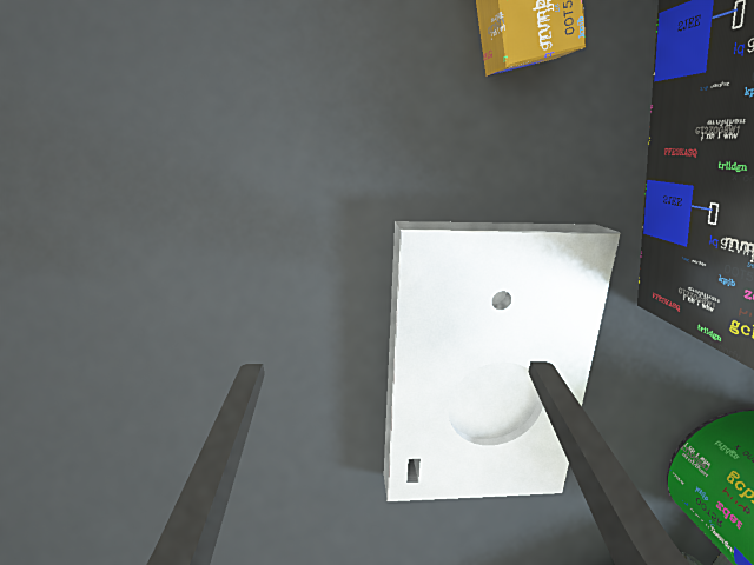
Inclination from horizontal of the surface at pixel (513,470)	0°
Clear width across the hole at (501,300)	1cm
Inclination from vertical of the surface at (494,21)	0°
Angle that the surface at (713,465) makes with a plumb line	0°
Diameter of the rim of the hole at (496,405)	5cm
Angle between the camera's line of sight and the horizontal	70°
